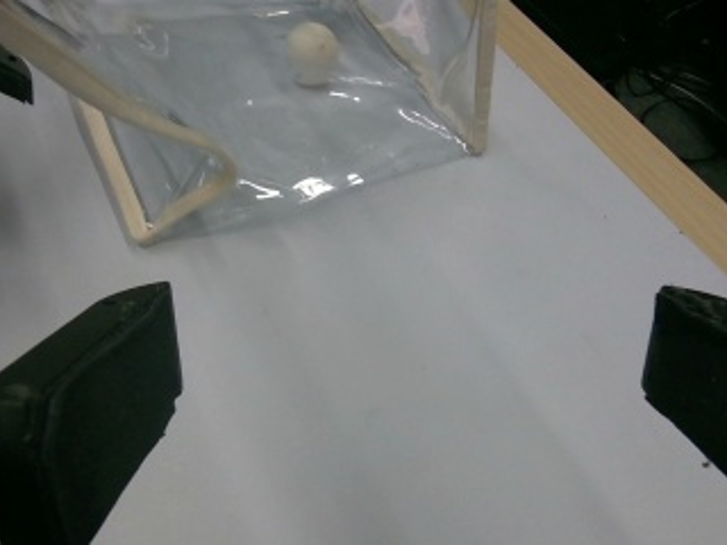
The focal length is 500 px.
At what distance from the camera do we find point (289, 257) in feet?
0.957

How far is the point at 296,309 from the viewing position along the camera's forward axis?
0.897ft

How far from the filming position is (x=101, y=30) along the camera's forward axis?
14.56 inches

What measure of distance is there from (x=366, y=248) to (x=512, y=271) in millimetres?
94

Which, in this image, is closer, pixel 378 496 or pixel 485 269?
pixel 378 496

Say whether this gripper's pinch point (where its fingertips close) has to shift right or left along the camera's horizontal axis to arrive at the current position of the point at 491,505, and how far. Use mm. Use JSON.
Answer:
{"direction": "right", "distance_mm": 51}

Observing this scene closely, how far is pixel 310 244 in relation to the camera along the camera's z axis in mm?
299

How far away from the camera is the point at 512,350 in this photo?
28.1cm

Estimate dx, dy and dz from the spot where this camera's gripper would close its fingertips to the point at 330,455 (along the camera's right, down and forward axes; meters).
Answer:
(-0.026, 0.081, 0.123)

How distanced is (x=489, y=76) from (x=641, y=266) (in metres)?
0.164

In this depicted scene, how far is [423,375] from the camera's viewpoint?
10.40 inches

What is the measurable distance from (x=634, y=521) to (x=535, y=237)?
17.3 centimetres

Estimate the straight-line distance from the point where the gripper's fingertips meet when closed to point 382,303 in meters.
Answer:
0.172

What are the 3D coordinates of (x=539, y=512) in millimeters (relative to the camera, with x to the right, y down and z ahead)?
(85, 116, 236)

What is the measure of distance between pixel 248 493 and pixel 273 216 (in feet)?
0.518

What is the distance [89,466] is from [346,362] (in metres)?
0.201

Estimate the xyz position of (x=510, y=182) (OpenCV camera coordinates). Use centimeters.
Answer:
(10.6, -6.5, 35.5)

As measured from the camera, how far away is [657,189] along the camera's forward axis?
1.319ft

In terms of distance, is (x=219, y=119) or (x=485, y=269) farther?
(x=219, y=119)

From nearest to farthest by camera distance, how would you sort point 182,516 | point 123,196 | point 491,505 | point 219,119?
point 182,516
point 491,505
point 123,196
point 219,119

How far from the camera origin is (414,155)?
13.94 inches

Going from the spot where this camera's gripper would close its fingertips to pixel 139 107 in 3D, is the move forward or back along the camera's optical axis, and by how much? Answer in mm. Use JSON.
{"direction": "forward", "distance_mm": 82}

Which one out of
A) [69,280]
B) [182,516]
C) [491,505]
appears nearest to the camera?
[182,516]

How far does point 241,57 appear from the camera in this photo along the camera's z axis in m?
0.382

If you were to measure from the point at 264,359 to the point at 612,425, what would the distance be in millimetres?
191

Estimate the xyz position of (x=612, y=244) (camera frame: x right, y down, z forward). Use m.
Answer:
(0.172, -0.020, 0.338)

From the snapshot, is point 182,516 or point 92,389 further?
point 182,516
